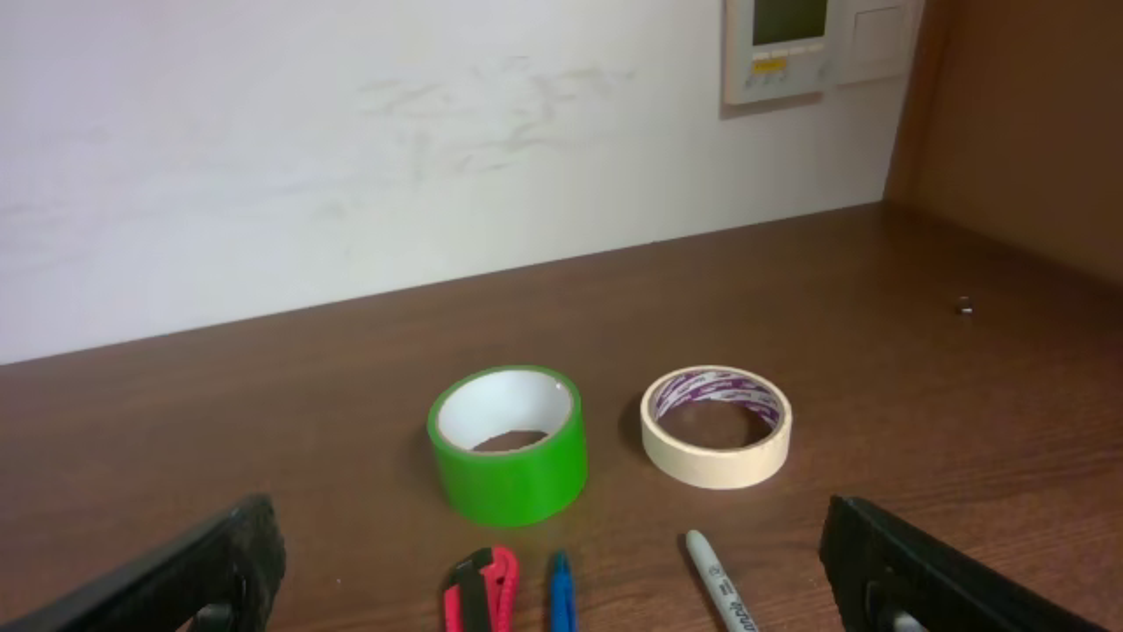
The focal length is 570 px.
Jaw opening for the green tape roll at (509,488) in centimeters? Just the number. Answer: 8.2
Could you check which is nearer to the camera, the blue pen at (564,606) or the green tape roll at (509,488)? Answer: blue pen
